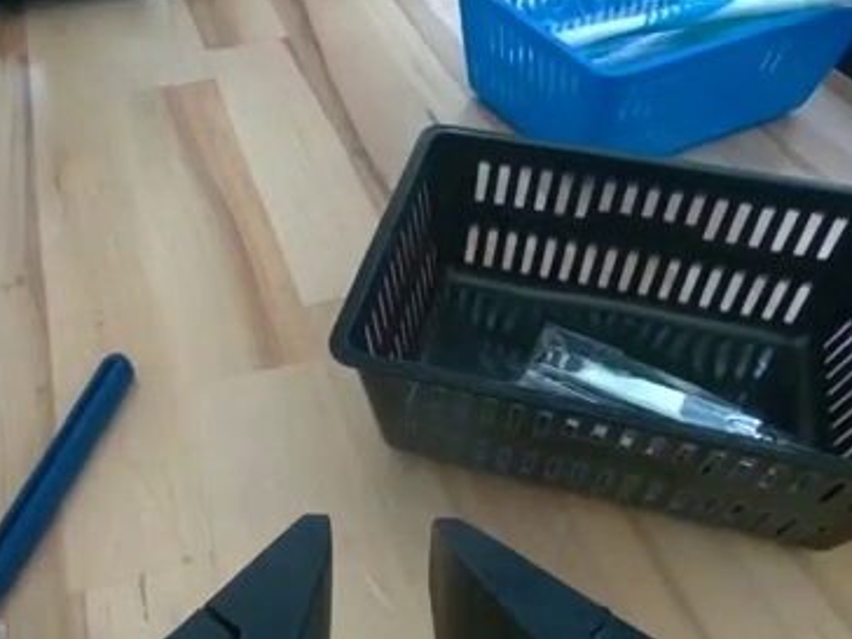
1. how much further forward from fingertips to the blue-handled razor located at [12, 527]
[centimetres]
9.9 centimetres
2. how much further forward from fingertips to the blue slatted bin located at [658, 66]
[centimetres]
21.3 centimetres
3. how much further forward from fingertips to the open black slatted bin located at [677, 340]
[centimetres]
15.7 centimetres
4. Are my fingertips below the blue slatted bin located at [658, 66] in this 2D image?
Yes
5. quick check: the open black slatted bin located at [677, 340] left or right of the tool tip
Right
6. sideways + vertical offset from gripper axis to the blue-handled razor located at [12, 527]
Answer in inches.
Left 3.9 inches / down 2.1 inches
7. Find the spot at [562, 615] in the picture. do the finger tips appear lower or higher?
Higher
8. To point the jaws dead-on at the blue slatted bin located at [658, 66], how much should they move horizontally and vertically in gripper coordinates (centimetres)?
Right 11.4 centimetres / up 7.8 centimetres
